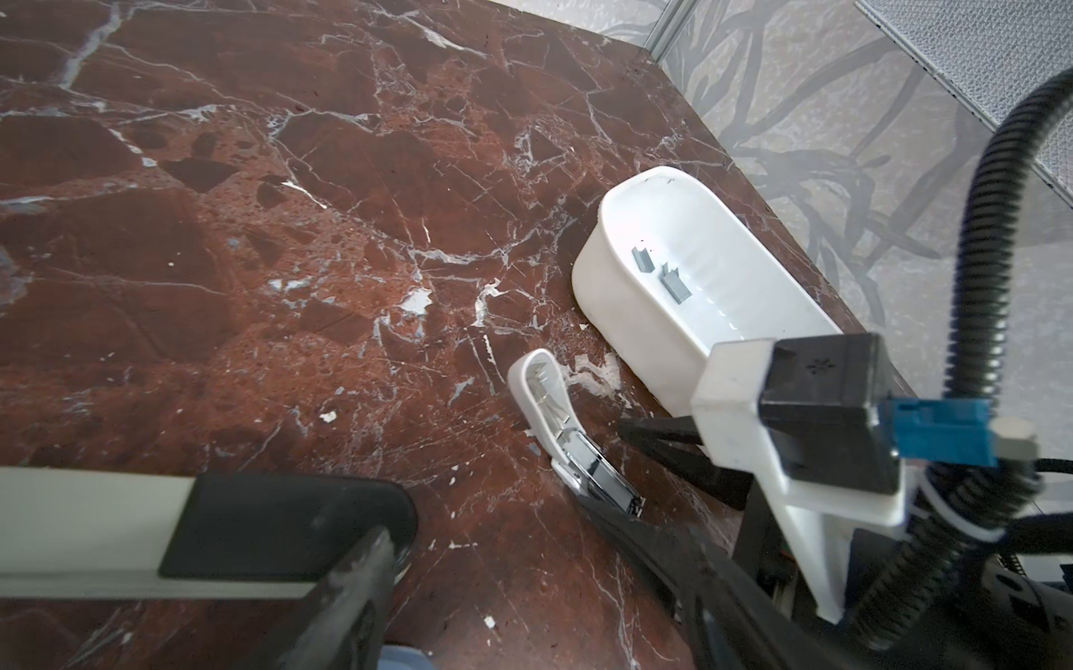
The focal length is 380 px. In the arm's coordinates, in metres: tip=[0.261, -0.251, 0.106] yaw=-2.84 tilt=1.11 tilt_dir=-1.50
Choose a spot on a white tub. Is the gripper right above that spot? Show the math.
White tub: at (627, 313)
Spot straight below the gripper: (436, 576)
Error right in the image ≈ 0.095 m
Error up in the image ≈ 0.136 m
Image right, in the arm's axes = (cos(yaw), sin(yaw)) = (cos(-2.84), sin(-2.84)) = (-0.955, -0.297)
Image up, in the arm's axes = (-sin(yaw), cos(yaw)) = (0.297, -0.955)
Move = error right × image right + error up × image up = 0.095 × (-0.955, -0.297) + 0.136 × (0.297, -0.955) = (-0.050, -0.158) m
Goal = tip + move = (0.261, -0.251) + (-0.050, -0.158) = (0.211, -0.409) m
Length of the move = √((-0.050)² + (-0.158)²) = 0.166 m
Lined up (within 0.02 m)? 0.166 ≥ 0.02, so no
